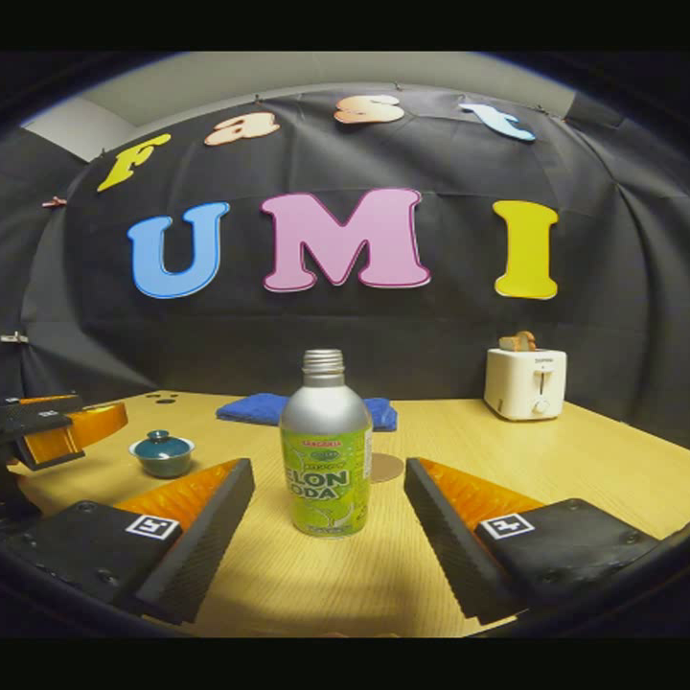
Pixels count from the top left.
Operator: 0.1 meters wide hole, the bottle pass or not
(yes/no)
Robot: Yes.
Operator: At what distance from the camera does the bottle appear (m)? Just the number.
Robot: 0.186
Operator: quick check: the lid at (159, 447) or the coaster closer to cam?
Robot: lid
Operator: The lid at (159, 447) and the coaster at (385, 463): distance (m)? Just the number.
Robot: 0.284
